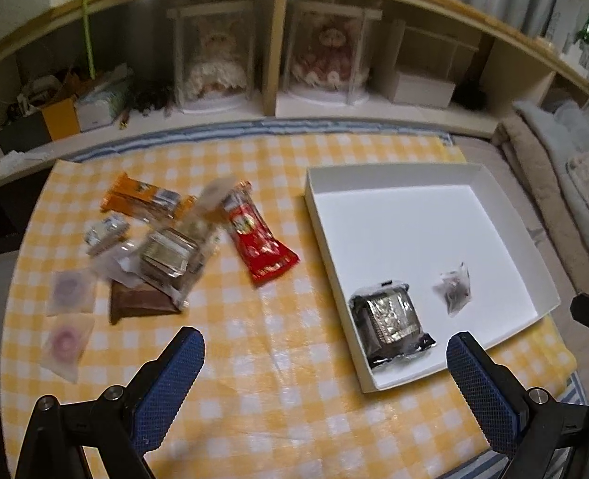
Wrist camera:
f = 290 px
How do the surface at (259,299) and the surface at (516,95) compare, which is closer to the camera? surface at (259,299)
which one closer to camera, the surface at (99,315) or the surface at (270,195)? surface at (99,315)
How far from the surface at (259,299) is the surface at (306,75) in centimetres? 46
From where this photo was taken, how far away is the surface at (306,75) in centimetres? 54
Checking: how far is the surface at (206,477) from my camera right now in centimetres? 21
